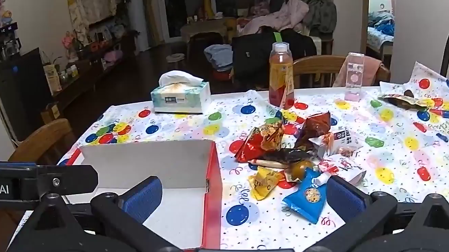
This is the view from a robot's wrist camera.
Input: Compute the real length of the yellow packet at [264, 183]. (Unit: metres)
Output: The true length of the yellow packet at [264, 183], not its pixel size, is 0.060 meters.
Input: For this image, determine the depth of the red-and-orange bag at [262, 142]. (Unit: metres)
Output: The camera's distance to the red-and-orange bag at [262, 142] comes out to 0.501 meters.
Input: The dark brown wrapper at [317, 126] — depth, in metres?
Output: The camera sees the dark brown wrapper at [317, 126] at a depth of 0.529 meters.
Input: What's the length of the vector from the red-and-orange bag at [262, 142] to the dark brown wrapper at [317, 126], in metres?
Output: The real-world distance between the red-and-orange bag at [262, 142] and the dark brown wrapper at [317, 126] is approximately 0.127 meters.
